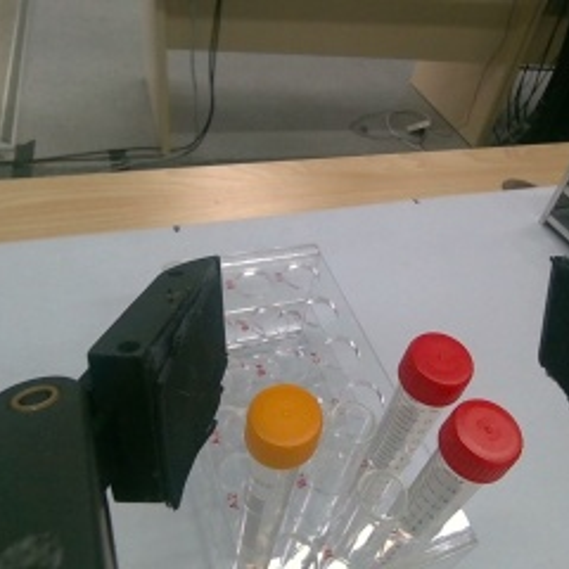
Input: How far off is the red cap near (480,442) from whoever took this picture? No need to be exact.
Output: Approximately 0.14 m.
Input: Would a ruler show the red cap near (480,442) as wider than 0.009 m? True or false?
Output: True.
